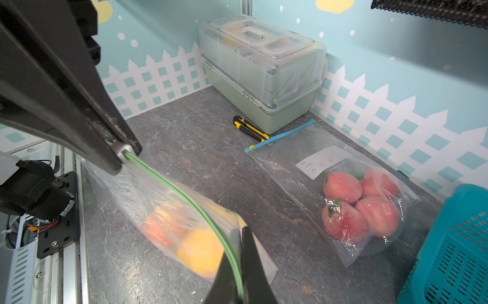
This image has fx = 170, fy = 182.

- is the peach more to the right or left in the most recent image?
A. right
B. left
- A.
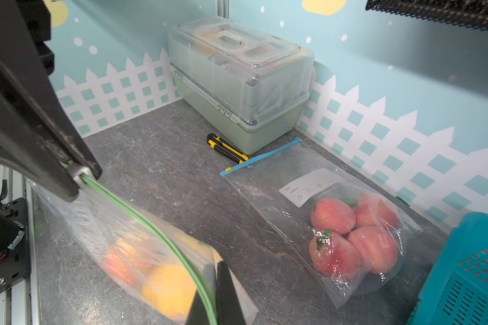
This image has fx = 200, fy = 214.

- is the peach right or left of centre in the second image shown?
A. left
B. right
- B.
